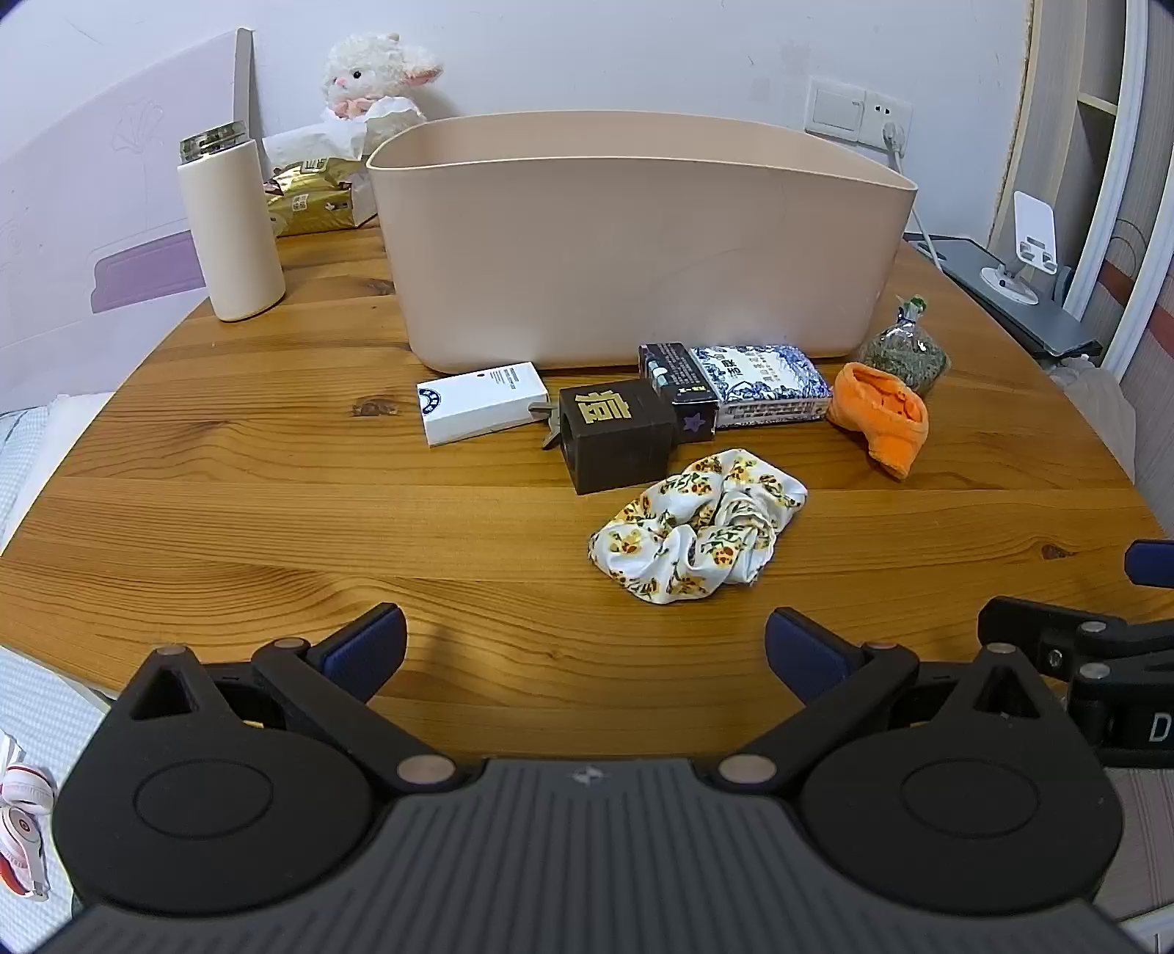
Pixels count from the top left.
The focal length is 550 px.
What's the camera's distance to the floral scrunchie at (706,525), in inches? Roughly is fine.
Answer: about 8 in
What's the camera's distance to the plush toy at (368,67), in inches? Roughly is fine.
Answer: about 19 in
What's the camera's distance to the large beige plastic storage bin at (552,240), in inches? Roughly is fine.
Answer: about 9 in
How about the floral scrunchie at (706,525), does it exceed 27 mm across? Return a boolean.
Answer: true
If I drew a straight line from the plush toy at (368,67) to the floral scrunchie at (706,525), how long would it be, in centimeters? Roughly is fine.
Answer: about 65 cm
